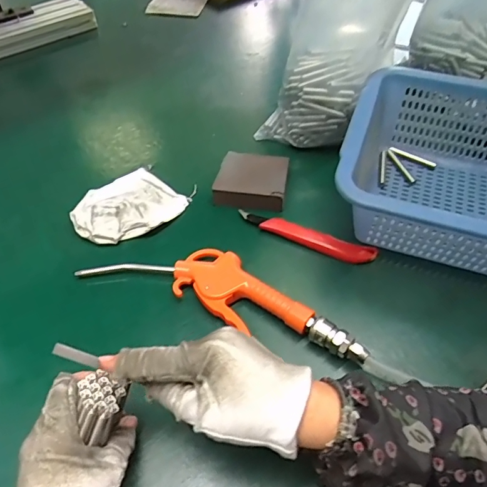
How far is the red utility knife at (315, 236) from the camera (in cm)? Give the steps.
Edge pixels: (238, 211), (377, 255)
Actual span across the view ≈ 15.6 cm
Span in pixels = √((377 - 238)² + (255 - 211)²) = 146 px
Focal length ≈ 420 px
Depth = focal length × actual span / span in pixels = 420 × 15.6 / 146 = 44.9 cm
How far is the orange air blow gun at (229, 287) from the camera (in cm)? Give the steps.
Edge pixels: (78, 270), (362, 364)
Actual span across the view ≈ 29.0 cm
Span in pixels = √((362 - 78)² + (364 - 270)²) = 299 px
Depth = focal length × actual span / span in pixels = 420 × 29.0 / 299 = 40.7 cm
